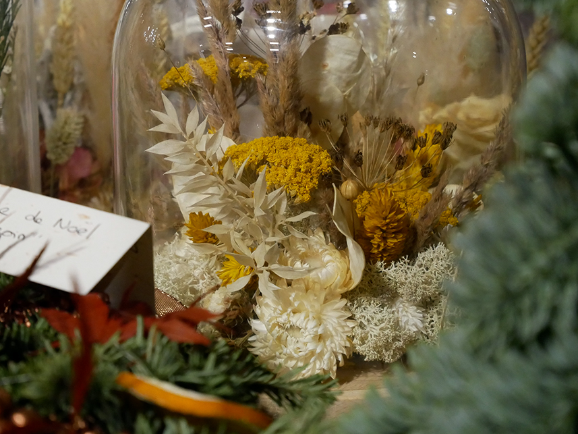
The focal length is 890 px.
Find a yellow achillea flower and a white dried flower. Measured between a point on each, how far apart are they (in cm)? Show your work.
Yellow achillea flower: pixel (210, 70), depth ≈ 43.6 cm
White dried flower: pixel (300, 330), depth ≈ 39.5 cm
Gap across the image ≈ 12.7 cm
Depth gap = 43.6 − 39.5 = 4.1 cm
Distance = √(gap across the image² + depth gap²) = √(12.7² + 4.1²) = 13.3 cm
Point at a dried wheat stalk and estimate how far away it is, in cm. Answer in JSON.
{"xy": [222, 72], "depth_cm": 43.0}
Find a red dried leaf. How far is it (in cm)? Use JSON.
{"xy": [175, 325], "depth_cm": 32.9}
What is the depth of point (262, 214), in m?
0.39
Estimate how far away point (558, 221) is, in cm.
26.3
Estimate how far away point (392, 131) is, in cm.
42.0
